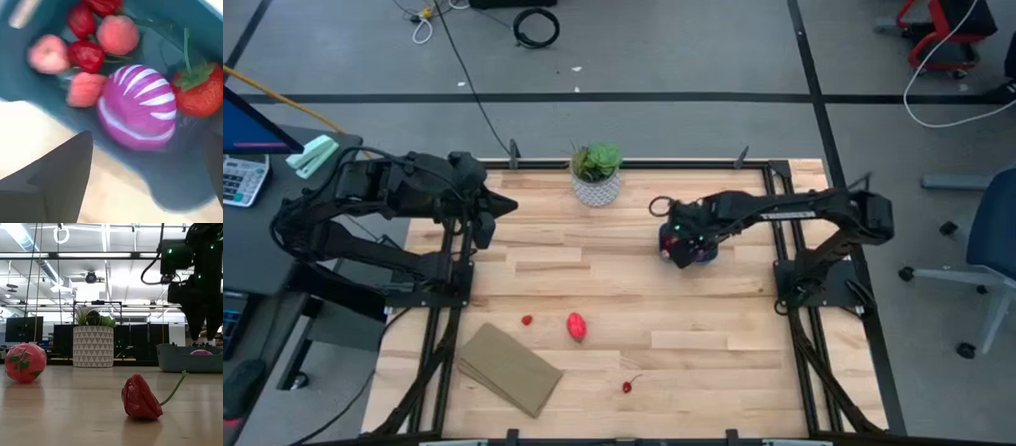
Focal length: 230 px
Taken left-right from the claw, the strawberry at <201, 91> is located 0.034 m right.
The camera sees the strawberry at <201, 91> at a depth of 0.142 m.
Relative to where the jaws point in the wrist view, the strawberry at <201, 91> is 0.011 m up.
